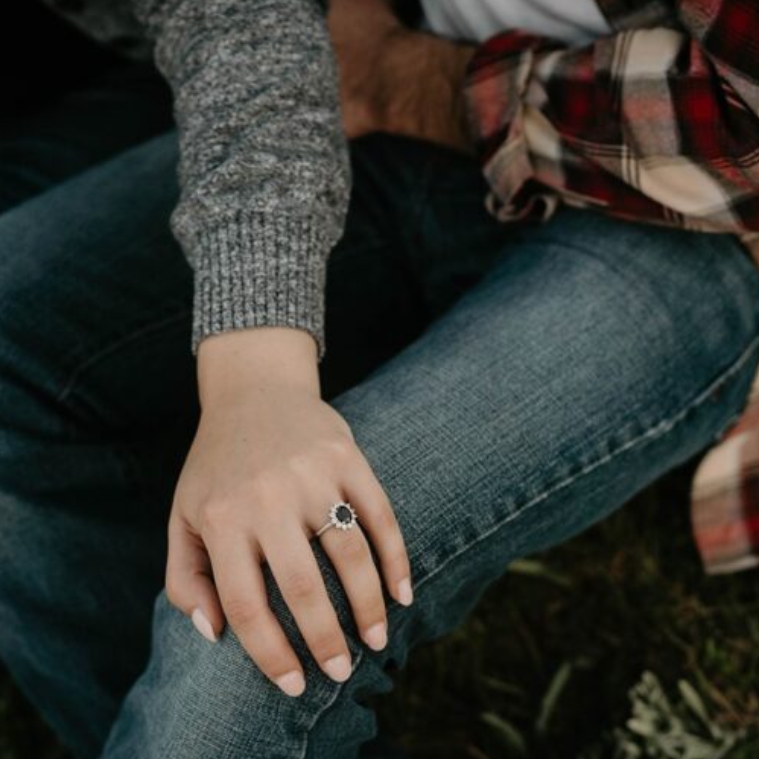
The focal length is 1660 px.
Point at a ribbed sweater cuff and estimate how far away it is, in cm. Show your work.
Location: (259, 276)
Edge pixels: (193, 283), (326, 266)
Size in the image = √((326 - 193)² + (283 - 266)²) = 134 px
Physical size ≈ 7.0 cm
Depth = focal length · physical size / size in the image = 1660 · 7.0 / 134 = 86.7 cm
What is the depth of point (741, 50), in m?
0.858
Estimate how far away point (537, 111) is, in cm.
94.4
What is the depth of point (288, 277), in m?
0.870
